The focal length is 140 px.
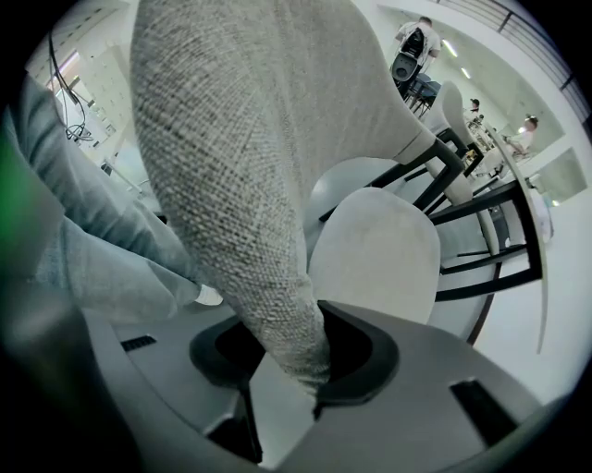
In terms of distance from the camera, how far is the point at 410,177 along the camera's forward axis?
937 millimetres

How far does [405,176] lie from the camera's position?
3.293 ft

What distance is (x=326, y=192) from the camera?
0.863 m

